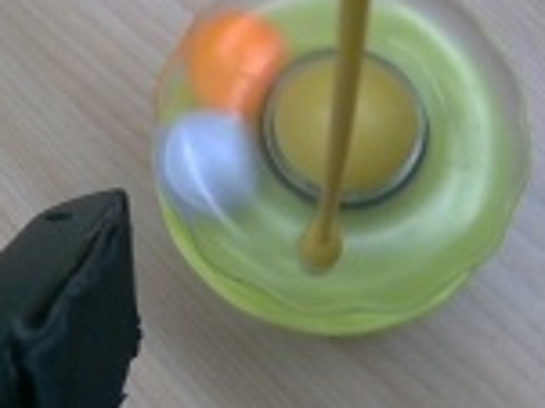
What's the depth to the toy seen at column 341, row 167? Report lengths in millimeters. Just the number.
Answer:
161
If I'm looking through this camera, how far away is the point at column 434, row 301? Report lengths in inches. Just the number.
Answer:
6.8
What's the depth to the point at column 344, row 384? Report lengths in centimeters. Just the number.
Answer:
21.7
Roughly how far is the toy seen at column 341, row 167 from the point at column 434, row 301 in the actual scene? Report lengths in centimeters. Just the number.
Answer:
3.9
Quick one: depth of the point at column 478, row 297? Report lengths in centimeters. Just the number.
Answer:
22.3
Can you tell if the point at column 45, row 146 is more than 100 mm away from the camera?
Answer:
yep
